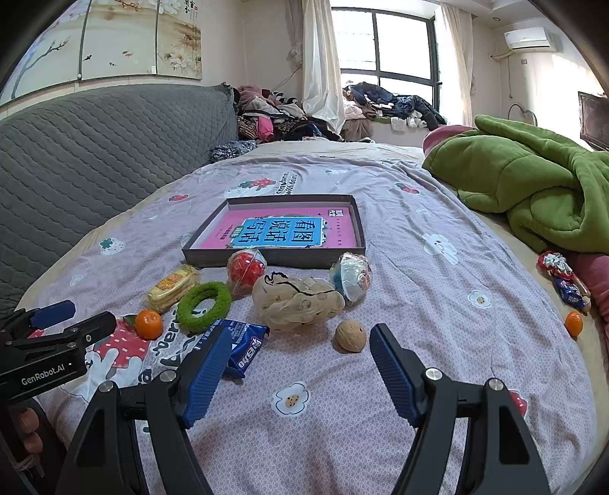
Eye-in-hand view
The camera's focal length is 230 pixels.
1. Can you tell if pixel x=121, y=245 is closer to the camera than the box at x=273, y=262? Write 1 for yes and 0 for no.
0
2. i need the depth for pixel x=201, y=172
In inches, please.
It's about 35.4in away.
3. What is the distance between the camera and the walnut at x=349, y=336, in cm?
Approximately 21.7cm.
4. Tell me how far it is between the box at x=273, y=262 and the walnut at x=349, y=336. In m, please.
Around 0.179m, point to point.
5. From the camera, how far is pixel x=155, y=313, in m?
About 0.253m from the camera.
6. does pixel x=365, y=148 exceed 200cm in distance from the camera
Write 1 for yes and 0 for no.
0
